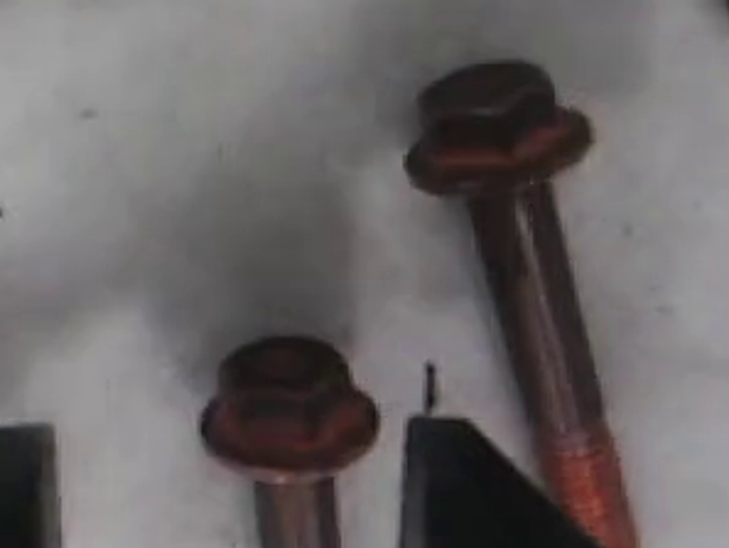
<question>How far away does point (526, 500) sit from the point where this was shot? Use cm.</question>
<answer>Approx. 10.1 cm</answer>
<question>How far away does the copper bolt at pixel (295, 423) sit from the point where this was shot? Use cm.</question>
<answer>Approx. 13.4 cm</answer>
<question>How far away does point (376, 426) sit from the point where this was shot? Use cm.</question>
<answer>Approx. 13.9 cm</answer>
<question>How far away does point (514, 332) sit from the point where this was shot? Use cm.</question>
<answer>Approx. 14.3 cm</answer>
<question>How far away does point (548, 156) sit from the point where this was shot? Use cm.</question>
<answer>Approx. 12.8 cm</answer>
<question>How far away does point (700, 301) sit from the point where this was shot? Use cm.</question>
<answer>Approx. 15.5 cm</answer>
